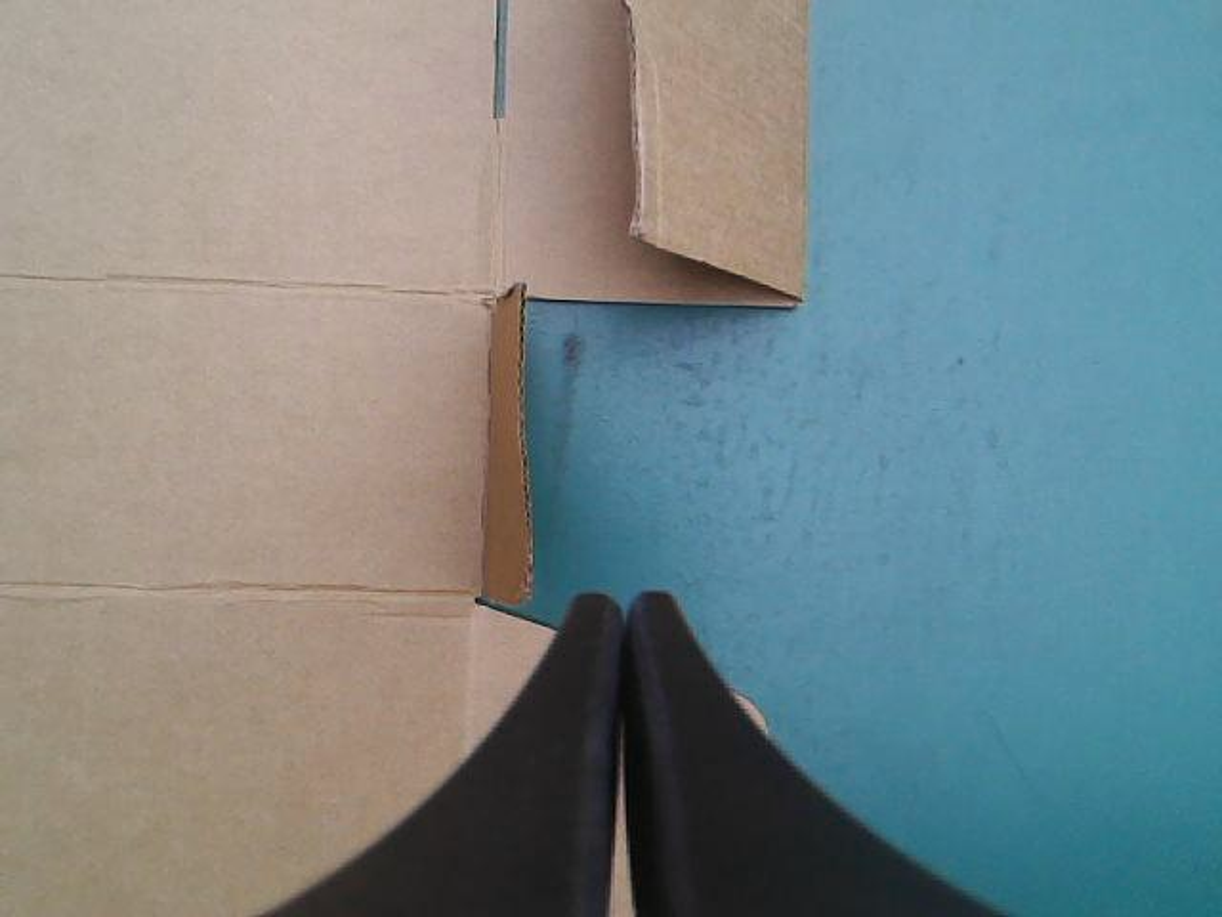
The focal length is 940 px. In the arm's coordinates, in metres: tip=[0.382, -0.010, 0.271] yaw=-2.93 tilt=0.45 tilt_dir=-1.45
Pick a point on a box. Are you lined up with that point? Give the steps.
Box: pixel (281, 211)
Going straight down, the gripper lands at: (582, 560)
Error right in the picture ≈ -0.104 m
Error up in the picture ≈ 0.113 m
Picture right, in the arm's axes = (cos(yaw), sin(yaw)) = (cos(-2.93), sin(-2.93)) = (-0.978, -0.210)
Picture up, in the arm's axes = (-sin(yaw), cos(yaw)) = (0.210, -0.978)
Move = error right · picture right + error up · picture up = -0.104 · (-0.978, -0.210) + 0.113 · (0.210, -0.978) = (0.125, -0.089) m
Goal = tip + move = (0.382, -0.010) + (0.125, -0.089) = (0.507, -0.099) m
Distance to move = √(0.125² + (-0.089)²) = 0.153 m
Lined up (within 0.02 m)? 0.153 ≥ 0.02, so no
